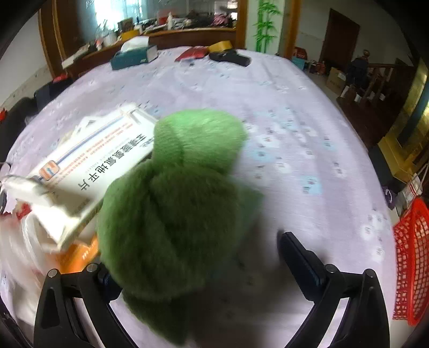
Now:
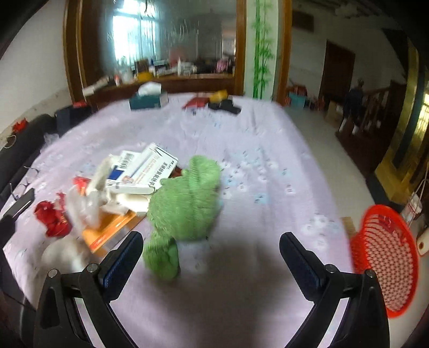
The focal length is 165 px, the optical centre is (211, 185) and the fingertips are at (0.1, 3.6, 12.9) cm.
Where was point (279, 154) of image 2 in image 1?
[314, 117]
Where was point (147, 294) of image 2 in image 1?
out of view
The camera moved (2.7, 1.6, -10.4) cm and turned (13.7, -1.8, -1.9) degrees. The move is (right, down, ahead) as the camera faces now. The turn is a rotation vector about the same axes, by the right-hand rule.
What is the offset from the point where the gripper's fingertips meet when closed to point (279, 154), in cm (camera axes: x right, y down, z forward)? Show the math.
Match in image 1: (314, 117)
Lens distortion: too large to triangulate
Depth by eye: about 32.3 cm
Right of the camera: about 14.3 cm
Down from the camera: about -6.5 cm
Offset = (right, down, depth) - fingertips = (14.3, -6.5, 32.3) - (0.1, 3.6, 12.9) = (14.2, -10.1, 19.4) cm
Would closing now pinch that exact spot? no
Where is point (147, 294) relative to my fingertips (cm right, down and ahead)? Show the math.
Match in image 1: out of view, so can't triangulate
Depth by eye: about 13.5 cm
Right of the camera: about -6.6 cm
Down from the camera: about 11.4 cm
Offset = (right, down, depth) - fingertips = (-6.6, 11.4, 13.5) - (0.1, 3.6, 12.9) = (-6.7, 7.8, 0.6) cm
Would closing now pinch that exact spot? no
